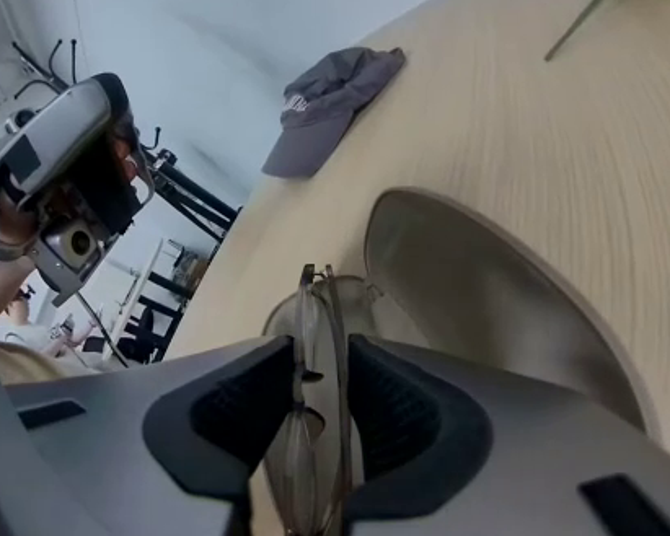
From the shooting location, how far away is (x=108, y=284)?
1.828 meters

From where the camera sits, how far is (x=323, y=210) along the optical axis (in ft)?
0.920

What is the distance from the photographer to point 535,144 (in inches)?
5.41

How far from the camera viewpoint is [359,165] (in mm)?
273

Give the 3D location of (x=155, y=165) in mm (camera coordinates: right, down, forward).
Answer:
(-849, -450, 926)

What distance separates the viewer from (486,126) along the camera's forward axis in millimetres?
171

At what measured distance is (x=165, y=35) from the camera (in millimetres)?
743

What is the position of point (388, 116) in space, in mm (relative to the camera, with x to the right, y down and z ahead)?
(73, -192, 277)

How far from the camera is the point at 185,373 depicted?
6.9 centimetres

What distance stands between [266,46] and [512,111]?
1.059 m

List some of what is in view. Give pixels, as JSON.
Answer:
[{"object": "folded glasses", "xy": [317, 448]}]

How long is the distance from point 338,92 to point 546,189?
0.295 metres

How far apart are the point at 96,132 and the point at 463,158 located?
0.248m

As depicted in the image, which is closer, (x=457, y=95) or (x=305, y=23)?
(x=457, y=95)

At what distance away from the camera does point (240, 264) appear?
0.373m

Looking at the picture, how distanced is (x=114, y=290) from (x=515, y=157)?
2.761 m

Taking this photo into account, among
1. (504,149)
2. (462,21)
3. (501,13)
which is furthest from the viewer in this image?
(462,21)

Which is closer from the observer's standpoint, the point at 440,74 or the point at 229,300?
the point at 440,74
